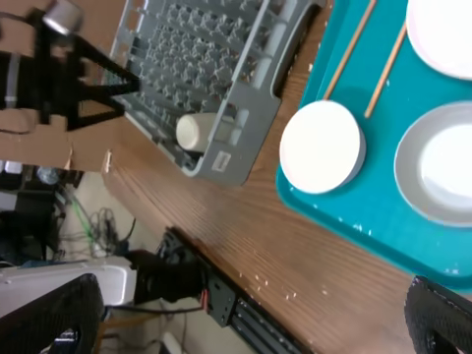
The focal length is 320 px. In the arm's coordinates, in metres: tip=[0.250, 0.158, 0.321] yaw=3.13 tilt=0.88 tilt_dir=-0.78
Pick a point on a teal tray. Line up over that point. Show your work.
Teal tray: at (461, 256)
Spot straight below the gripper: (454, 241)
Error right in the picture ≈ 0.006 m
Error up in the picture ≈ -0.015 m
Picture right, in the arm's axes = (cos(yaw), sin(yaw)) = (cos(3.13), sin(3.13)) = (-1.000, 0.012)
Picture up, in the arm's axes = (-sin(yaw), cos(yaw)) = (-0.012, -1.000)
Move = error right × picture right + error up × picture up = 0.006 × (-1.000, 0.012) + (-0.015) × (-0.012, -1.000) = (-0.006, 0.015) m
Target = tip + move = (0.250, 0.158) + (-0.006, 0.015) = (0.244, 0.173) m
Distance to move = √((-0.006)² + 0.015²) = 0.016 m
Lined up already (within 0.02 m)? 0.016 < 0.02, so yes
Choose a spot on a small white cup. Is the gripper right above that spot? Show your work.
Small white cup: at (194, 126)
Spot straight below the gripper: (454, 241)
Error right in the picture ≈ -0.326 m
Error up in the picture ≈ 0.167 m
Picture right, in the arm's axes = (cos(yaw), sin(yaw)) = (cos(3.13), sin(3.13)) = (-1.000, 0.012)
Picture up, in the arm's axes = (-sin(yaw), cos(yaw)) = (-0.012, -1.000)
Move = error right × picture right + error up × picture up = -0.326 × (-1.000, 0.012) + 0.167 × (-0.012, -1.000) = (0.324, -0.171) m
Target = tip + move = (0.250, 0.158) + (0.324, -0.171) = (0.574, -0.013) m
Distance to move = √(0.324² + (-0.171)²) = 0.366 m
Lined up (within 0.02 m)? 0.366 ≥ 0.02, so no
